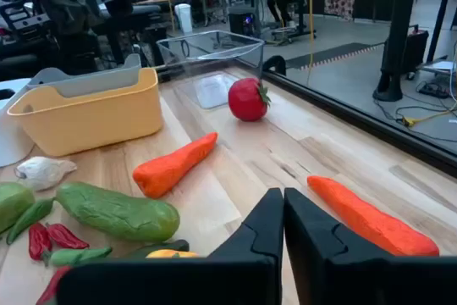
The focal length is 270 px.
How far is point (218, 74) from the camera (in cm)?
50.1
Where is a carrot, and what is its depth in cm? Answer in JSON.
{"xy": [157, 174], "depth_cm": 30.1}
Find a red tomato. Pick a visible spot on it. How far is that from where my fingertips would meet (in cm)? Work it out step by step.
Where the fingertips would meet: at (284, 201), depth ≈ 10.9 cm
Red tomato: at (248, 97), depth ≈ 43.1 cm
Forward = object depth - fingertip depth = 43.1 - 10.9 = 32.2 cm
Right of the fingertips ≈ -2.6 cm
Down from the fingertips ≈ -10.7 cm
Total distance = √(forward² + right² + down²) = √(32.2² + (-2.6)² + (-10.7)²) = 34.0 cm
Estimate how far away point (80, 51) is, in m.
0.58
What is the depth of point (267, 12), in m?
5.58
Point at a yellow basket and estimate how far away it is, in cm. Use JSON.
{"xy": [75, 124], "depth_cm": 39.1}
